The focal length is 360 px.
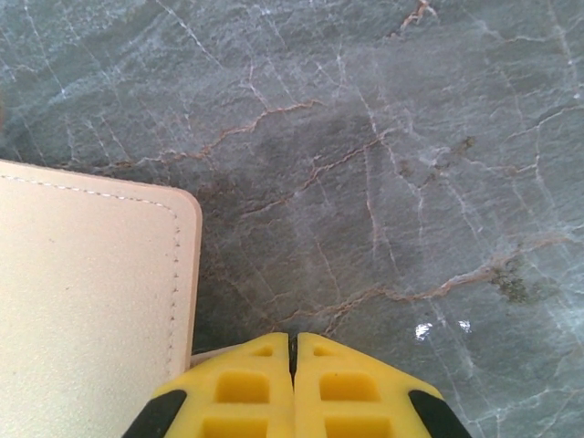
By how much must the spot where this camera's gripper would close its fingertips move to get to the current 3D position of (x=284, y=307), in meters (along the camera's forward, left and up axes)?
(0.001, 0.003, 0.011)

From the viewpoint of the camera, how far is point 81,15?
0.09 meters

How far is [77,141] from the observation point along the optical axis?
0.299 feet

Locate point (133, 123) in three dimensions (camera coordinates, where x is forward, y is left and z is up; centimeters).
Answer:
(8.9, 4.1, 2.3)

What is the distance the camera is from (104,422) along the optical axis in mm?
76

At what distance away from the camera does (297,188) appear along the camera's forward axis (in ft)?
0.29

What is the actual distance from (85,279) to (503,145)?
0.321ft

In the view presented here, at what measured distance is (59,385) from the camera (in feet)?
0.25

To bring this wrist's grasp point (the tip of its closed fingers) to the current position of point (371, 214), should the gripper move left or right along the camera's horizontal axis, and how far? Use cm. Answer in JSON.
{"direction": "right", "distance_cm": 1.9}

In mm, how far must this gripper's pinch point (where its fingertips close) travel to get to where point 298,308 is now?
11

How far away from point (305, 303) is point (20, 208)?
0.07 m

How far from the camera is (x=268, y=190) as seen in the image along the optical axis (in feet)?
0.29

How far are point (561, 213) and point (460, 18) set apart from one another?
5.2 cm

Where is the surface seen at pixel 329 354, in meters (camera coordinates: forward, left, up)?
(0.078, -0.008, -0.031)

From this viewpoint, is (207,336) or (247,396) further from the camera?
(207,336)

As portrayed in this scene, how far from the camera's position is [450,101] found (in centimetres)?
8.4

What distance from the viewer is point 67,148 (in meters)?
0.09

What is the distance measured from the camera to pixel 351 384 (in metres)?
0.07

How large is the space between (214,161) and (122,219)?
0.03 m

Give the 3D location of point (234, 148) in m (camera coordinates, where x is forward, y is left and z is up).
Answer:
(0.089, 0.015, 0.017)

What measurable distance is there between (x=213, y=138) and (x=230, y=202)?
1.6cm

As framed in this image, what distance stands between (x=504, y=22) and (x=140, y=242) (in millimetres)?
93

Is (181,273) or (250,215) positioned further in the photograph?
(250,215)
